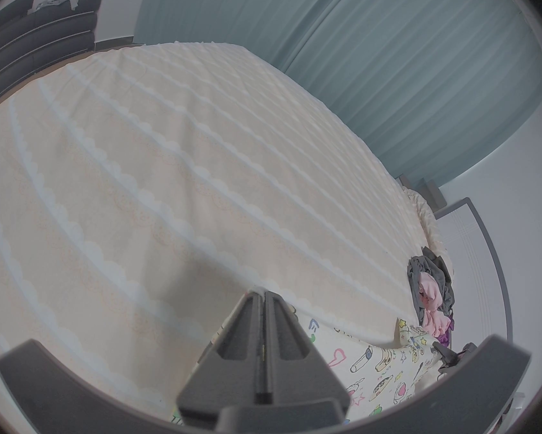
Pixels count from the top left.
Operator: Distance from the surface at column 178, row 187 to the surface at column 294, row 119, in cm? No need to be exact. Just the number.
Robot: 42
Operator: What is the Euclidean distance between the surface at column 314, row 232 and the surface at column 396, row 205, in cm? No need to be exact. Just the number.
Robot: 68
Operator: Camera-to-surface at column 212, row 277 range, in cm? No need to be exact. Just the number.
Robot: 16
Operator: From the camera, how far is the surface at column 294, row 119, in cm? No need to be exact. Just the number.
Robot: 45
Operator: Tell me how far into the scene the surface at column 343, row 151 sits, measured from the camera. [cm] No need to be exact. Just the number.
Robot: 56
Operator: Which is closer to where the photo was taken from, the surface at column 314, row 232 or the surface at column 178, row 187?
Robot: surface at column 178, row 187
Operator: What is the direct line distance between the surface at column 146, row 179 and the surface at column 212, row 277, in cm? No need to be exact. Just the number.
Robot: 13
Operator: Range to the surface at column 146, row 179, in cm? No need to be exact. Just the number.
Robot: 16
